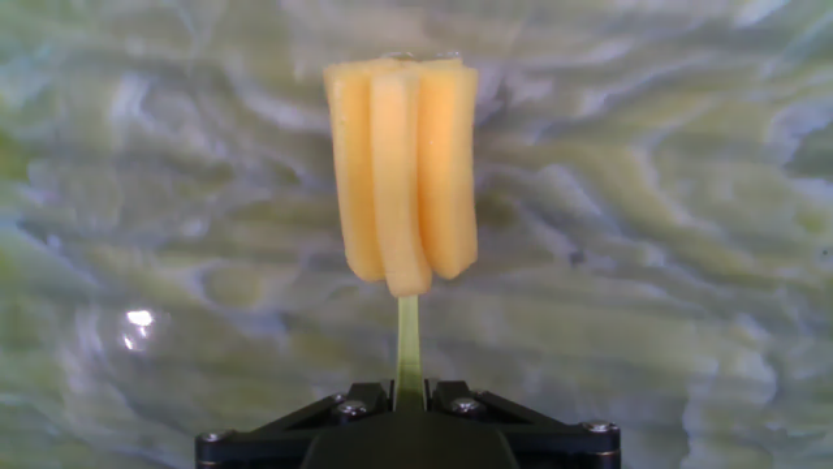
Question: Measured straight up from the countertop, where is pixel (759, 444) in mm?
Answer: About 0 millimetres

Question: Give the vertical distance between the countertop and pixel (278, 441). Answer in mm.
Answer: About 133 millimetres

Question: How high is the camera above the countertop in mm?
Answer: About 202 millimetres

